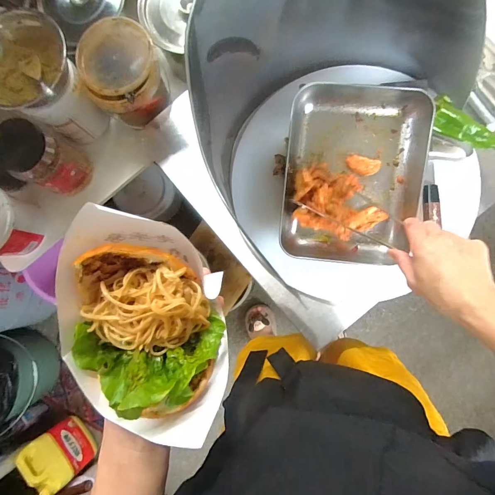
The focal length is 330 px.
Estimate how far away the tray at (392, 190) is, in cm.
49.5
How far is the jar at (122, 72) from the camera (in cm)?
57.6
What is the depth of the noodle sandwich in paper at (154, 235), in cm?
23.6
